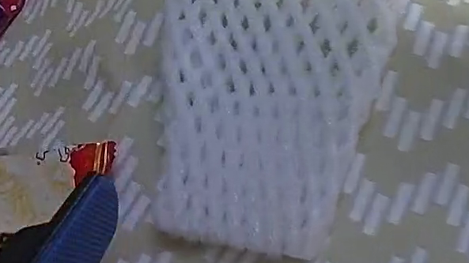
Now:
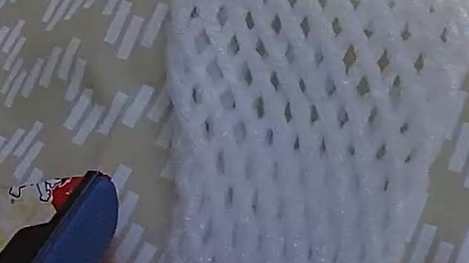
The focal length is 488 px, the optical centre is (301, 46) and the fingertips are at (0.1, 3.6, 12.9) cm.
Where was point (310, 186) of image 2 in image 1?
[266, 143]
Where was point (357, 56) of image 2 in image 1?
[304, 44]
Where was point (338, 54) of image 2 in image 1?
[290, 43]
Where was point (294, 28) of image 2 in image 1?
[258, 25]
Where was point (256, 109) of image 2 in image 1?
[228, 86]
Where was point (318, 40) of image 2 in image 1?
[276, 34]
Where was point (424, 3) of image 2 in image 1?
[356, 2]
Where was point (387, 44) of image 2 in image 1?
[328, 35]
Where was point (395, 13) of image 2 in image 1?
[336, 11]
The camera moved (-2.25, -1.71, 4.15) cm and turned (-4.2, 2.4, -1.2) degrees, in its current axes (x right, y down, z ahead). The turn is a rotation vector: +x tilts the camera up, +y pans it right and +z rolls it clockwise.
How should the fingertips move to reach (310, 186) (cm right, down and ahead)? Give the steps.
Same point in image 1: (266, 143)
Lens distortion: small
Corrected for the turn = (266, 143) rotated by (4.2, -2.4, 1.2) degrees = (244, 106)
Shift in y = 106 - 186 = -80 px
Pixels from centre = 106 - 46 = 60 px
Depth = (focal length * move down - pixels from centre * move ahead) / shift = (488 * (-1.71) - 60 * 4.15) / (-80) = (-834.48 - 249) / (-80) = -1083.48 / (-80) = 13.5 cm
Right of the camera = (x - centre x) * depth / focal length = (310 - 301) * 13.5 / 488 = 0.2 cm
Down from the camera = (y - centre y) * depth / focal length = (186 - 46) * 13.5 / 488 = 3.9 cm
From the fingertips = (right, down, depth) - fingertips = (0.2, 3.9, 13.5) - (0.1, 3.6, 12.9) = (0.1, 0.3, 0.6) cm
Is that point where the fingertips would close? yes
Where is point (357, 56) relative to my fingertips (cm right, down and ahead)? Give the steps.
Same point in image 1: (304, 44)
Lens distortion: small
Corrected for the turn = (304, 44) rotated by (4.2, -2.4, 1.2) degrees = (284, 8)
Shift in x = 284 - 357 = -73 px
Pixels from centre = 284 - 301 = -17 px
Depth = (focal length * move right - pixels from centre * move ahead) / shift = (488 * (-2.25) - (-17) * 4.15) / (-73) = (-1098 - (-70.55)) / (-73) = -1027.45 / (-73) = 14.1 cm
Right of the camera = (x - centre x) * depth / focal length = (357 - 301) * 14.1 / 488 = 1.6 cm
Down from the camera = (y - centre y) * depth / focal length = (56 - 46) * 14.1 / 488 = 0.3 cm
From the fingertips = (right, down, depth) - fingertips = (1.6, 0.3, 14.1) - (0.1, 3.6, 12.9) = (1.5, -3.3, 1.2) cm
Is that point where the fingertips would close? no
